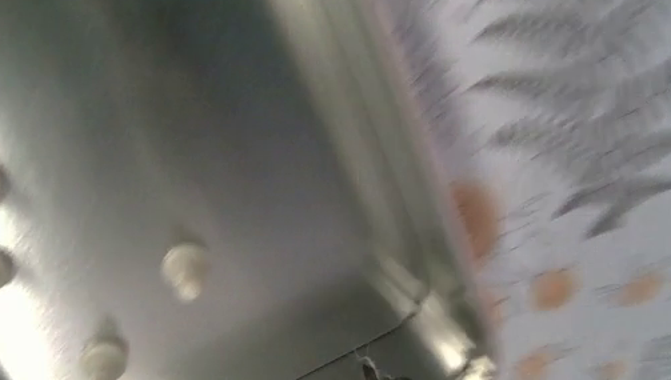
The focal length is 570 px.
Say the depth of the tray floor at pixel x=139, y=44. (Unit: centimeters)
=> Its depth is about 17.3 centimeters.
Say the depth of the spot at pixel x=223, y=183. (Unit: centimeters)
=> Its depth is about 19.3 centimeters.
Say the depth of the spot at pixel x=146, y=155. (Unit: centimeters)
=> Its depth is about 18.2 centimeters.
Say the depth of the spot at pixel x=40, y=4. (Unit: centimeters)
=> Its depth is about 16.2 centimeters.
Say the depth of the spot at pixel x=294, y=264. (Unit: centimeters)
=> Its depth is about 20.9 centimeters.
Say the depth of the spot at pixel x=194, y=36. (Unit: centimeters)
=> Its depth is about 17.8 centimeters.
